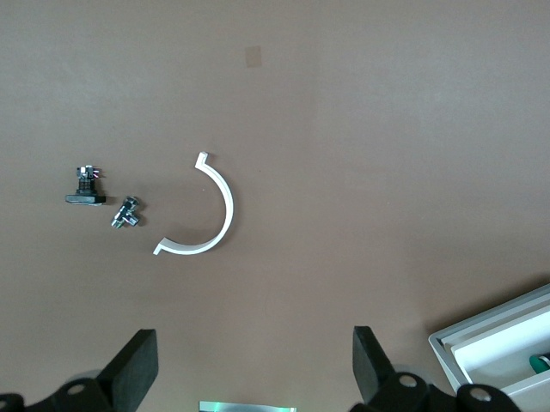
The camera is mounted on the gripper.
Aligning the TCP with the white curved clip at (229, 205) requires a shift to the left.
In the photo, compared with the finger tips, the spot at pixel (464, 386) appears lower.
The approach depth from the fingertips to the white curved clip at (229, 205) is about 38 cm.
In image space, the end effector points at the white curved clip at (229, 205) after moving up.
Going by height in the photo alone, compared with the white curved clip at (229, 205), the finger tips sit lower.
